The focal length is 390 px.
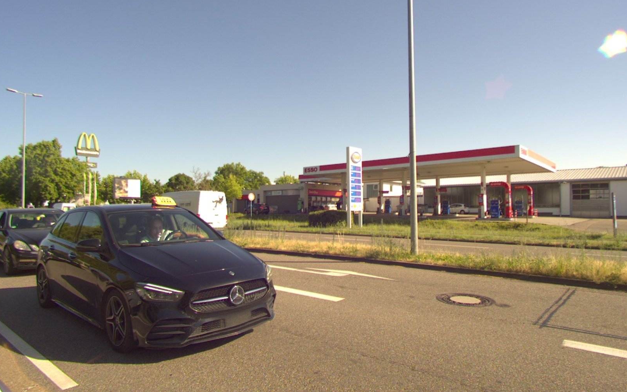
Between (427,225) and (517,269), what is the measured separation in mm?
24574

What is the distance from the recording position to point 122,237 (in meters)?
5.42

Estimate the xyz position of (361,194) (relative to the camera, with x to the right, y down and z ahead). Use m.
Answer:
(4.02, -0.12, 32.35)

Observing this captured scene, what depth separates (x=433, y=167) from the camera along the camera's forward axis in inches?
1537

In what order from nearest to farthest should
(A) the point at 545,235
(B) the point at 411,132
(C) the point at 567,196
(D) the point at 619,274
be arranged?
(D) the point at 619,274, (B) the point at 411,132, (A) the point at 545,235, (C) the point at 567,196

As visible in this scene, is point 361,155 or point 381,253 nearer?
point 381,253

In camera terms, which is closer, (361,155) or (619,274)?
(619,274)

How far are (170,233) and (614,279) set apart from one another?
24.7ft

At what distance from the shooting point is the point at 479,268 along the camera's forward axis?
8.19 m

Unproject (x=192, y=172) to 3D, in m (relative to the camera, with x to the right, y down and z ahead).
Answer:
(-14.29, -2.75, 45.91)

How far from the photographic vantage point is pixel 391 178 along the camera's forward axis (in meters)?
50.1

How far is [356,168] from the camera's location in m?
32.0

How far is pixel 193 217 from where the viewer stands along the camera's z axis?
560 centimetres

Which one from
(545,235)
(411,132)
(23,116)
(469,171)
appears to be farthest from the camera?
(469,171)

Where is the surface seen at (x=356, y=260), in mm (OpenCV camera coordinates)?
(1118, 1625, 10013)

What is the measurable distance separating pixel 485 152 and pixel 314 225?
15.4 m

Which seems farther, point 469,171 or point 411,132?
point 469,171

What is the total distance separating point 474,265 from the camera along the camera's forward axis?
8432 millimetres

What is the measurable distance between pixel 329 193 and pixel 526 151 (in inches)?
1224

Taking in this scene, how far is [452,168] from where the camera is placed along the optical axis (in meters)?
40.1

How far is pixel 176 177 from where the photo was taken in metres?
72.3

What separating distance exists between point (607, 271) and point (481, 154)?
2764 centimetres

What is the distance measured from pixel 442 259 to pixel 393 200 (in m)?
56.0
